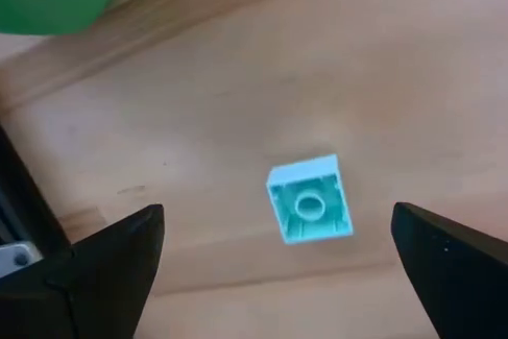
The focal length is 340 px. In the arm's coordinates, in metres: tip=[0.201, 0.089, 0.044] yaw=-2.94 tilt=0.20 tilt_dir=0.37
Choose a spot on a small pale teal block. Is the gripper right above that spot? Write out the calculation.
Small pale teal block: pixel (305, 187)
Going straight down, the gripper lands at: (294, 150)
Error right in the picture ≈ 0.007 m
Error up in the picture ≈ -0.011 m
Picture right, in the arm's axes = (cos(yaw), sin(yaw)) = (cos(-2.94), sin(-2.94)) = (-0.980, -0.200)
Picture up, in the arm's axes = (-sin(yaw), cos(yaw)) = (0.200, -0.980)
Move = error right * picture right + error up * picture up = 0.007 * (-0.980, -0.200) + (-0.011) * (0.200, -0.980) = (-0.009, 0.009) m
New position = tip + move = (0.201, 0.089) + (-0.009, 0.009) = (0.192, 0.098) m
Distance to move = sqrt((-0.009)^2 + 0.009^2) = 0.013 m
Lined up (within 0.02 m)? 0.013 < 0.02, so yes
